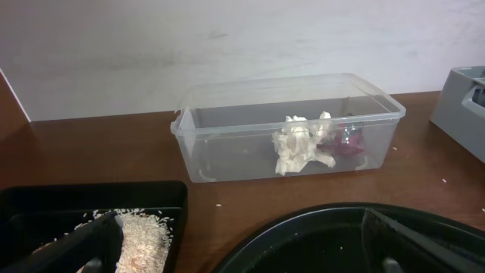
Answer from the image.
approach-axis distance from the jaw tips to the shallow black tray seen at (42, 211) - 18.4 cm.
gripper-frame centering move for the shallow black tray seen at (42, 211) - Left 27.4 cm, down 16.6 cm.
